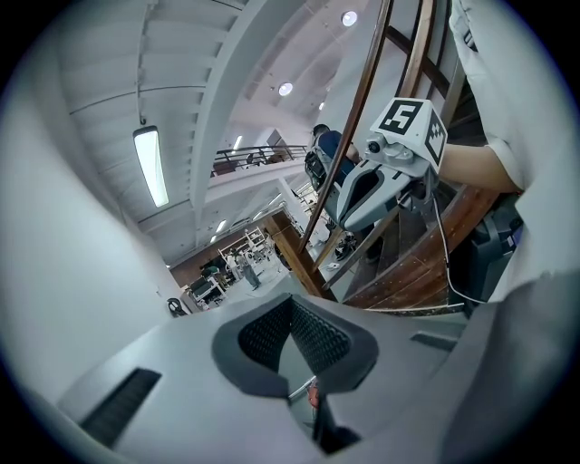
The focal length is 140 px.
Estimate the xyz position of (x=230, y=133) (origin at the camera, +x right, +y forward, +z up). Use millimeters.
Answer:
(-2247, 4316, 3635)

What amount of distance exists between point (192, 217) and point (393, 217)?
4.327 metres

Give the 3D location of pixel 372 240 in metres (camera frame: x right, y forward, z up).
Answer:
(0.474, 0.723, -0.064)

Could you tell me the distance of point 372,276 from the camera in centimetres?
116.5

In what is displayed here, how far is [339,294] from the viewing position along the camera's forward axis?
5.558 feet

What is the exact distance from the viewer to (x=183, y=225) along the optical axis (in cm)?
339.4

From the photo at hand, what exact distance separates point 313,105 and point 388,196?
783.2 cm

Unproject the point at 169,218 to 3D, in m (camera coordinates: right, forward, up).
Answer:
(-2.329, 2.126, 0.206)

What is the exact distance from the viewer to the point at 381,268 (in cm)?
100.4

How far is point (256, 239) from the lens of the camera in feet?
20.467

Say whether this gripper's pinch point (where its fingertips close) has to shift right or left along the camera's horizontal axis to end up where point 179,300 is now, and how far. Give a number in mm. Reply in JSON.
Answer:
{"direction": "left", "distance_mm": 1905}

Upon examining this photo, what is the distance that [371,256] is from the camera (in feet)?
4.714

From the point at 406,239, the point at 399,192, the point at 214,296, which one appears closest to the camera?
the point at 399,192

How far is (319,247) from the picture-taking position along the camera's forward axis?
3990 millimetres

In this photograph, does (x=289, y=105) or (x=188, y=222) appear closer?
(x=188, y=222)

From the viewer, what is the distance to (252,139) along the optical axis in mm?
5341

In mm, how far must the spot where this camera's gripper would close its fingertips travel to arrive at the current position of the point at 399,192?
165

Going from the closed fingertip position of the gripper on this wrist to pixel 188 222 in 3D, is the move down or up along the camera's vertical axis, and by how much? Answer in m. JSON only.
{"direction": "up", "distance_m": 0.260}

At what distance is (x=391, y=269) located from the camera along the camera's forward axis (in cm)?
81.1

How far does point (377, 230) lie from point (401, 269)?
38.8 centimetres

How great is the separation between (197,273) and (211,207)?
3833 millimetres

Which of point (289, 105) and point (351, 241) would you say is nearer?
point (351, 241)

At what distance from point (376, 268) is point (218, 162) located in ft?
13.279

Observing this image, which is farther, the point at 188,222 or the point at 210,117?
the point at 188,222

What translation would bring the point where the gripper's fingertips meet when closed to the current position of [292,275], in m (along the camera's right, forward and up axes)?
(0.045, 3.172, -1.073)

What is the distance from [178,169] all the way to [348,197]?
2.311m

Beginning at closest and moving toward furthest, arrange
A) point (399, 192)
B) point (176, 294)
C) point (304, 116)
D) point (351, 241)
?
point (399, 192)
point (176, 294)
point (351, 241)
point (304, 116)
